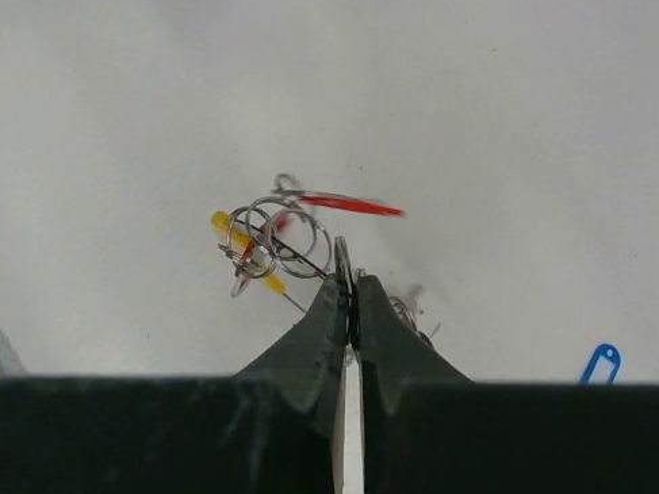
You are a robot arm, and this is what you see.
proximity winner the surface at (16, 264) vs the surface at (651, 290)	the surface at (16, 264)
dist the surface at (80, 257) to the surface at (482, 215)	27.8 cm
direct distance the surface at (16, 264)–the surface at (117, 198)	7.3 cm
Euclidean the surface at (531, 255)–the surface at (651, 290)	10.5 cm
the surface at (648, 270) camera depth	39.9 cm
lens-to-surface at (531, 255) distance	38.8 cm
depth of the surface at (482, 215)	38.6 cm
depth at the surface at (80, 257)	34.9 cm
